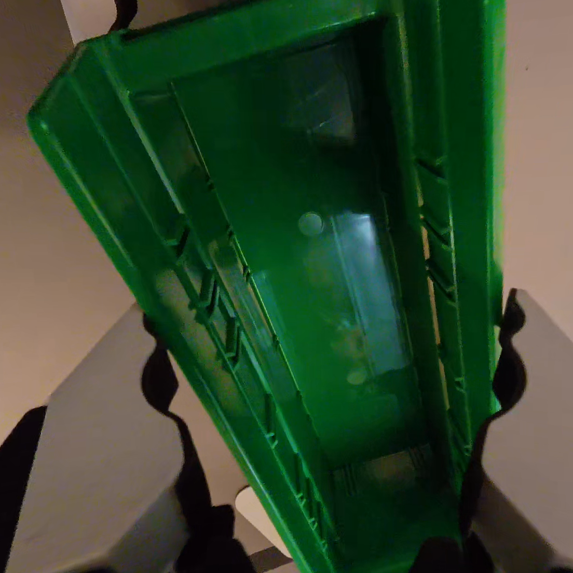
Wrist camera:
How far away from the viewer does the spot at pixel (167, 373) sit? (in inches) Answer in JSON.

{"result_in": 4.2}

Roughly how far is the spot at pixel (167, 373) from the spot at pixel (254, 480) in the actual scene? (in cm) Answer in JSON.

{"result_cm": 8.2}

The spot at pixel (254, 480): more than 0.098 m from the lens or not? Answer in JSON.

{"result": true}

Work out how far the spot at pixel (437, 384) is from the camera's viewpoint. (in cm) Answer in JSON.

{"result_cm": 21.1}

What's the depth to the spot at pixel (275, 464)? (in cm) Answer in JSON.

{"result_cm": 18.5}

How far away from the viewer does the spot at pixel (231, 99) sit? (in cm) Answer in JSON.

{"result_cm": 17.5}

